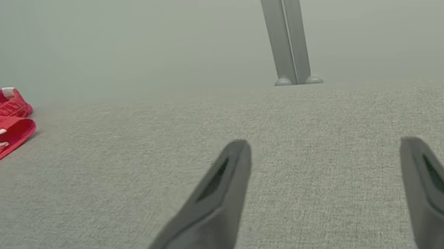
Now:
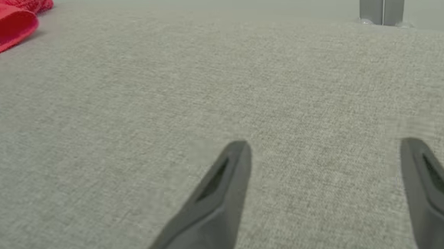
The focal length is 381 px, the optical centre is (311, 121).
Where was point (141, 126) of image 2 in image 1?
[141, 174]
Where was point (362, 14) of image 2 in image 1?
[279, 76]
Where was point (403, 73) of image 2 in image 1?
[294, 115]
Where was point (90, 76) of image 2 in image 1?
[93, 153]
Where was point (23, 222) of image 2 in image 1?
[87, 234]
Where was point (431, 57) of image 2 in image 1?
[311, 103]
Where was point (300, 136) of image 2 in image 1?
hidden
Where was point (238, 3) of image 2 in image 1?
[177, 82]
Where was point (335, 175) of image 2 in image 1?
[257, 173]
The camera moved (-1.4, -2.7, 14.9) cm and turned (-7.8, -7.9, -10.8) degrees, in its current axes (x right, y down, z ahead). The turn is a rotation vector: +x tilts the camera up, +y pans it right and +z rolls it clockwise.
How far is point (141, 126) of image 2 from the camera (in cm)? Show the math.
In image 1: (141, 174)
Lens distortion: small
With the camera's turn undone = (141, 174) rotated by (7.8, 7.9, 10.8) degrees = (199, 95)
Disparity in x = 199 - 141 = 58 px
Pixels from centre = 199 - 311 = -112 px
Depth = (focal length * move right - pixels from centre * move ahead) / disparity = (381 * (-1.4) - (-112) * 14.9) / 58 = (-533.4 - (-1668.8)) / 58 = 1135.4 / 58 = 19.6 cm
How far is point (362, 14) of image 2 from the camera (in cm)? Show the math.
In image 1: (279, 76)
Lens distortion: small
With the camera's turn undone = (279, 76) rotated by (7.8, 7.9, 10.8) degrees = (345, 22)
Disparity in x = 345 - 362 = -17 px
Pixels from centre = 345 - 311 = 34 px
Depth = (focal length * move right - pixels from centre * move ahead) / disparity = (381 * (-1.4) - 34 * 14.9) / (-17) = (-533.4 - 506.6) / (-17) = -1040 / (-17) = 61.2 cm
